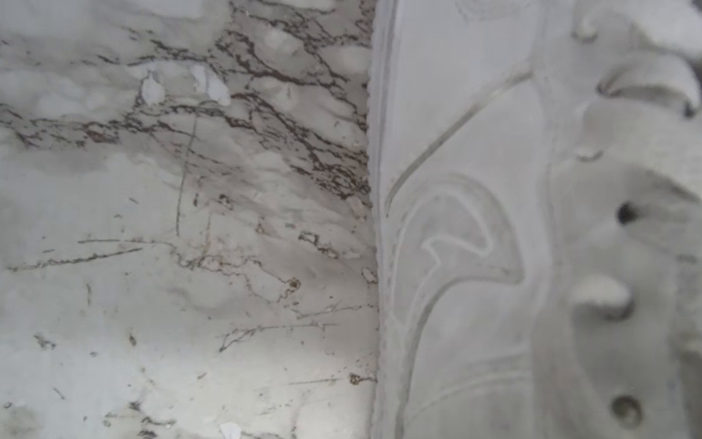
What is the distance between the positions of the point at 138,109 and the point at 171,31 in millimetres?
26

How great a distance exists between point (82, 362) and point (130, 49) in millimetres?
96

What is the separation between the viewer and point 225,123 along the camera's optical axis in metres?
0.154

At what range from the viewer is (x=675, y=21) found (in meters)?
0.080

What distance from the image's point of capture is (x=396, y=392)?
3.45 inches

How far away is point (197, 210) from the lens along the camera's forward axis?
0.154 m

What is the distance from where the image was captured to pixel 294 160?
15.4cm

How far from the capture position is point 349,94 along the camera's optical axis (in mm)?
155

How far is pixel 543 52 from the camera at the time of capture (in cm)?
9.0

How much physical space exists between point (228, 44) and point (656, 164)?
131mm

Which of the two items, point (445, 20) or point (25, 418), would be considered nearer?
point (445, 20)

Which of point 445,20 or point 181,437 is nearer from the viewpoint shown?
point 445,20

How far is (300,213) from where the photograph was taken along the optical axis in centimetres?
15.4

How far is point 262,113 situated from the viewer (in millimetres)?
154

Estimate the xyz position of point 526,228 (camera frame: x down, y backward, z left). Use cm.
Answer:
(0.2, -7.7, -3.3)

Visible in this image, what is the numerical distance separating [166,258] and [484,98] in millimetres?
114

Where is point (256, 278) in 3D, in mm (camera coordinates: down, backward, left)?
(20, -154, 31)

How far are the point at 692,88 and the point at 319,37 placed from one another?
0.112 meters

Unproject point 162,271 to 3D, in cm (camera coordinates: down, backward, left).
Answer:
(1.7, -15.4, 6.1)

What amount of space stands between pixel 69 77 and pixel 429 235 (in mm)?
127

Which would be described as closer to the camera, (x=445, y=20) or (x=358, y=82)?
(x=445, y=20)
